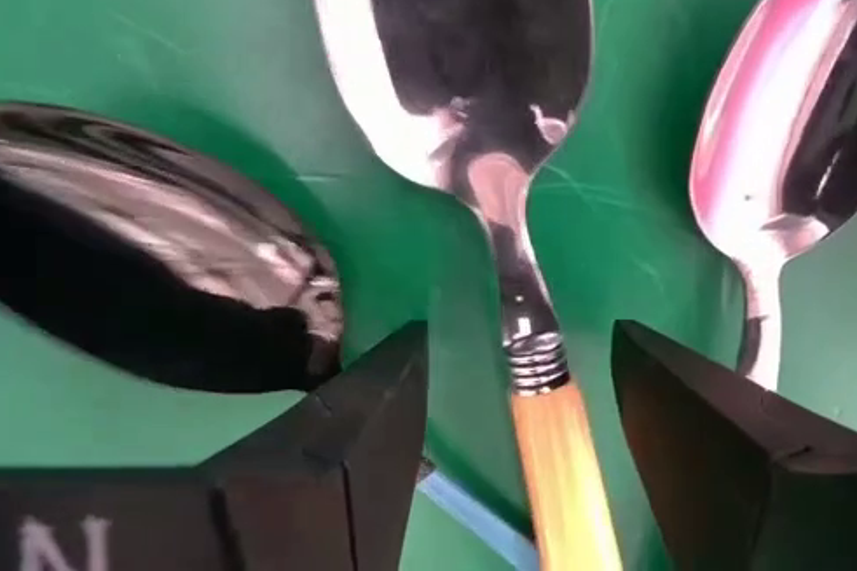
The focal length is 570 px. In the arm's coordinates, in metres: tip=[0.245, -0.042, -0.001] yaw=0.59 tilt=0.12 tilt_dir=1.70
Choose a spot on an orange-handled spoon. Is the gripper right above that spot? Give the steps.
Orange-handled spoon: pixel (519, 275)
Where the gripper would land: (535, 350)
Offset right in the picture ≈ -0.003 m
Offset up in the picture ≈ 0.017 m
Picture right, in the arm's axes = (cos(yaw), sin(yaw)) = (cos(0.59), sin(0.59)) = (0.831, 0.556)
Picture up, in the arm's axes = (-sin(yaw), cos(yaw)) = (-0.556, 0.831)
Move = offset right × picture right + offset up × picture up = -0.003 × (0.831, 0.556) + 0.017 × (-0.556, 0.831) = (-0.012, 0.012) m
Goal = tip + move = (0.245, -0.042) + (-0.012, 0.012) = (0.233, -0.030) m
Length of the move = √((-0.012)² + 0.012²) = 0.017 m
Lined up (within 0.02 m)? 0.017 < 0.02, so yes
